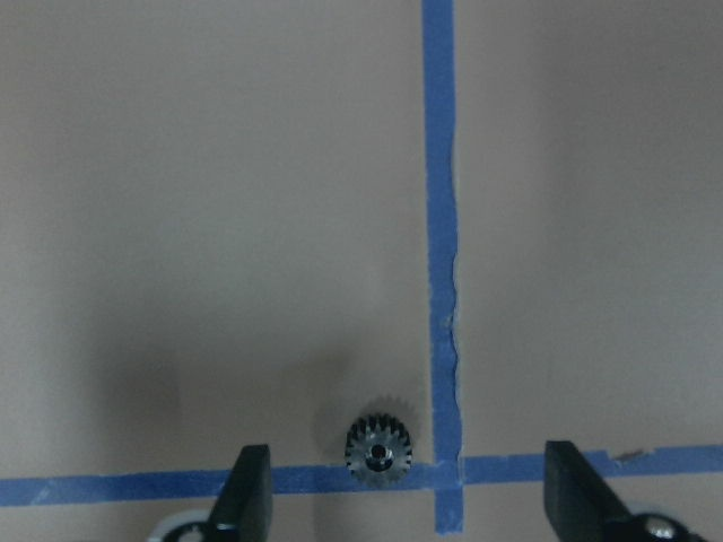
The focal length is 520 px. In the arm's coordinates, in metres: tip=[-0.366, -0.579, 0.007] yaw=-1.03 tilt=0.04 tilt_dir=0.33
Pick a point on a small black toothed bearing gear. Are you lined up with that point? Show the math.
Small black toothed bearing gear: pixel (377, 454)
Where the gripper would land: (402, 448)
Gap right in the picture ≈ -0.008 m
Gap up in the picture ≈ -0.002 m
Picture right, in the arm's axes = (cos(yaw), sin(yaw)) = (cos(-1.03), sin(-1.03)) = (0.515, -0.857)
Picture up, in the arm's axes = (-sin(yaw), cos(yaw)) = (0.857, 0.515)
Move = gap right × picture right + gap up × picture up = -0.008 × (0.515, -0.857) + (-0.002) × (0.857, 0.515) = (-0.006, 0.006) m
Goal = tip + move = (-0.366, -0.579) + (-0.006, 0.006) = (-0.372, -0.573) m
Length of the move = √((-0.006)² + 0.006²) = 0.008 m
Lined up (within 0.02 m)? 0.008 < 0.02, so yes
